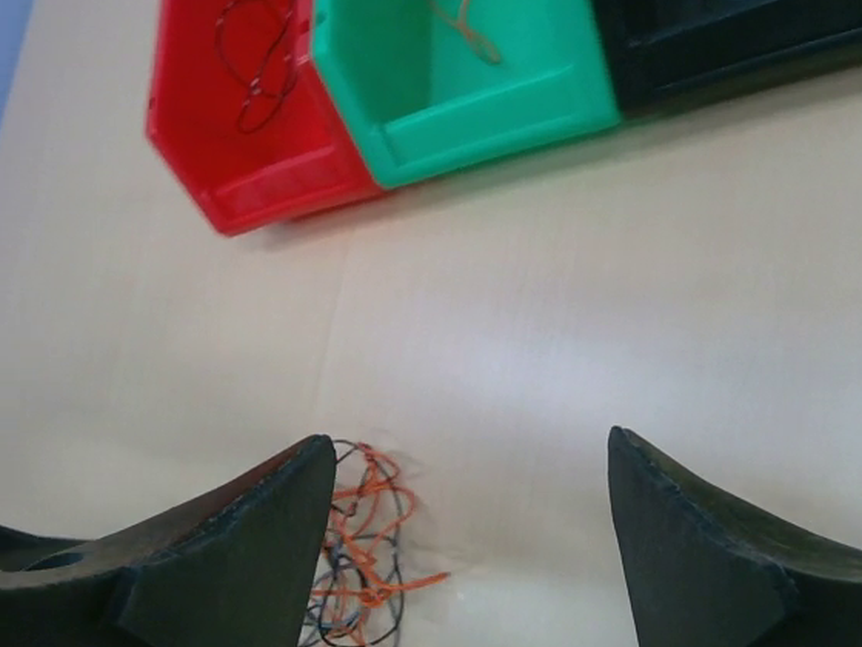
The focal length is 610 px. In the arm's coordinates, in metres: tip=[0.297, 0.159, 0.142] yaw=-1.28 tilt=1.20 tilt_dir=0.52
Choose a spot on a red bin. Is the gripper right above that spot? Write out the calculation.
Red bin: pixel (265, 193)
Going straight down, the gripper lands at: (624, 477)
Gap right in the picture ≈ -0.171 m
Gap up in the picture ≈ 0.154 m
Picture right, in the arm's axes = (cos(yaw), sin(yaw)) = (cos(-1.28), sin(-1.28)) = (0.287, -0.958)
Picture up, in the arm's axes = (-sin(yaw), cos(yaw)) = (0.958, 0.287)
Move = gap right * picture right + gap up * picture up = -0.171 * (0.287, -0.958) + 0.154 * (0.958, 0.287) = (0.098, 0.208) m
Target = tip + move = (0.297, 0.159) + (0.098, 0.208) = (0.395, 0.367) m
Length of the move = sqrt(0.098^2 + 0.208^2) = 0.230 m
Lined up (within 0.02 m)? 0.230 >= 0.02, so no
